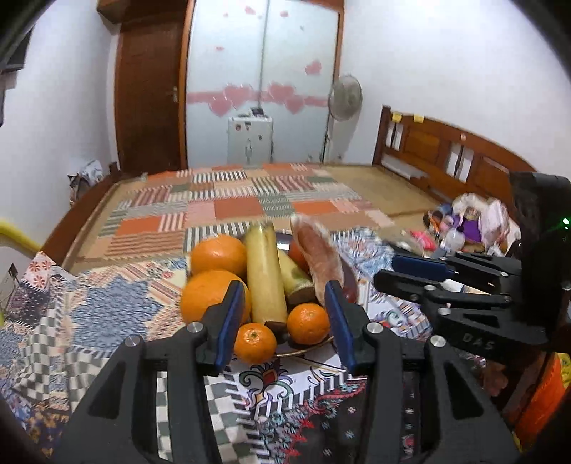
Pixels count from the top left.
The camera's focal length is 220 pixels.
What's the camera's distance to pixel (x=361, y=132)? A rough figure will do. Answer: Estimated at 177 cm.
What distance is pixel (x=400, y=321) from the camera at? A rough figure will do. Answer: Depth: 22 cm.
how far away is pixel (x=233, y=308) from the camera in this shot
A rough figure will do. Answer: Around 9 cm.
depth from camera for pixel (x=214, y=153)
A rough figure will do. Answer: It's roughly 193 cm from the lens.
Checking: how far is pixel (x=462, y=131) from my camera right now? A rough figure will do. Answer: It's 87 cm away.
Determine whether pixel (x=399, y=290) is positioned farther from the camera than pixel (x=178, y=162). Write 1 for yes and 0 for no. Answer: 0
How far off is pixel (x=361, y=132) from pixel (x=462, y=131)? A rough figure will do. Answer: My estimate is 101 cm.
